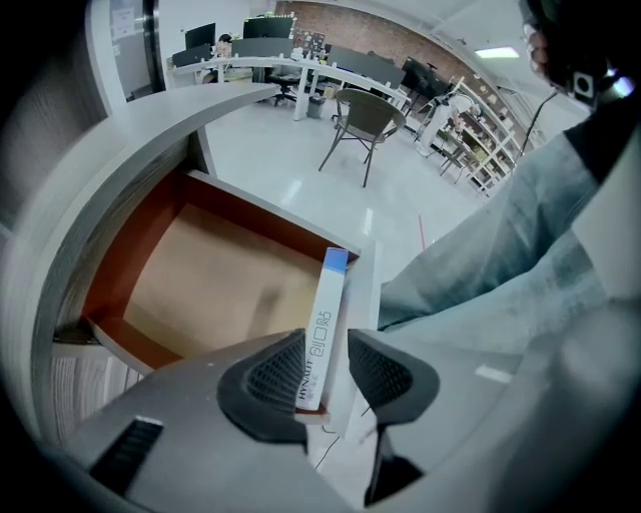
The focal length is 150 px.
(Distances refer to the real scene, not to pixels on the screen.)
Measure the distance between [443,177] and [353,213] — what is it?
2410 mm

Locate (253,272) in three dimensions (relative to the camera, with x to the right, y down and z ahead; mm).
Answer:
(-87, 21, 179)

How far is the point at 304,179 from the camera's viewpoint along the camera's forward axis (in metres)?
1.12

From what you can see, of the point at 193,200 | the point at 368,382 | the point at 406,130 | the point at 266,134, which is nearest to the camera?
the point at 368,382

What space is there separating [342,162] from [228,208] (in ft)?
4.92

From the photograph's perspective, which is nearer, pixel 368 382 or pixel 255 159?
pixel 368 382

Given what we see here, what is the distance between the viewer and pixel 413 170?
1.78 meters

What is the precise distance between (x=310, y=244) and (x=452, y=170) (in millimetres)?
4255

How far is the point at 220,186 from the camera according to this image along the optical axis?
14.0 centimetres

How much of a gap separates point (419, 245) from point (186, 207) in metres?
1.40

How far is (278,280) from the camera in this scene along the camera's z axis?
18.8 centimetres

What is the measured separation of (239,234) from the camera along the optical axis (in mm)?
186

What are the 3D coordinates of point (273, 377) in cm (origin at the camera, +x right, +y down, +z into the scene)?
(-2.6, 6.5, 6.6)

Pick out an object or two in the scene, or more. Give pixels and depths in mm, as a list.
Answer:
- open desk drawer (267, 214): 162 mm

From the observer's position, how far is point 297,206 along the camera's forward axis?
98.8 centimetres

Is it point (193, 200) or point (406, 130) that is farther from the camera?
point (406, 130)

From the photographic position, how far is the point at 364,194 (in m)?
1.22

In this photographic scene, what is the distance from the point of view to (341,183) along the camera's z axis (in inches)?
47.31
